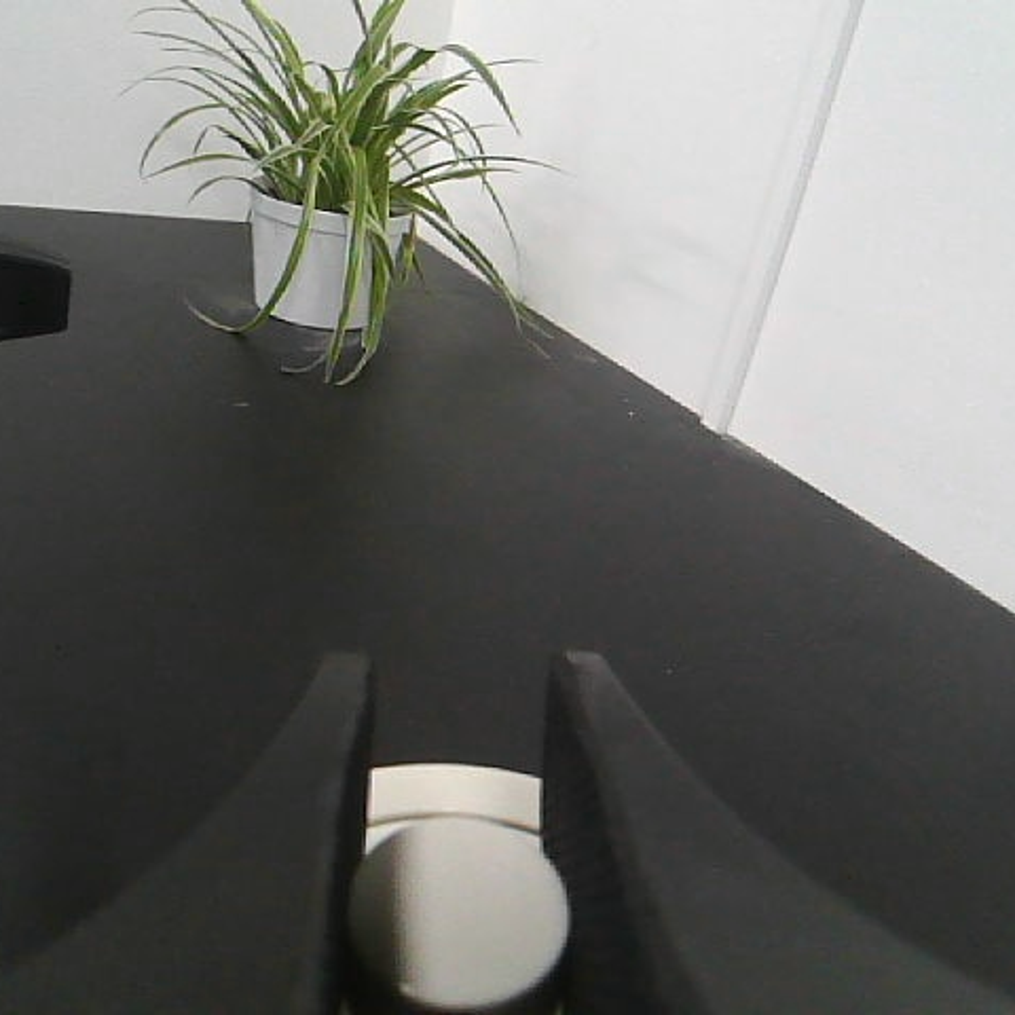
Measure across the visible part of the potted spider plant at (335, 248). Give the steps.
Real size ≈ 30.1 cm
Edge pixels: (335, 68), (335, 379)
Size in pixels = 379 - 68 = 311 px
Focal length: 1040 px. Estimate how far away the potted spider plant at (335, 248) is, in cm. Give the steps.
Distance = focal length · real size / size in pixels = 1040 · 30.1 / 311 = 100.7 cm
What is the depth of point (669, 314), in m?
1.131
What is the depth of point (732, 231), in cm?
104.0
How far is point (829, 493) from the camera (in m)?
0.957
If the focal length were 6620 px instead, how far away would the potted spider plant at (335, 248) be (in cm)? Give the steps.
Distance = focal length · real size / size in pixels = 6620 · 30.1 / 311 = 640.7 cm
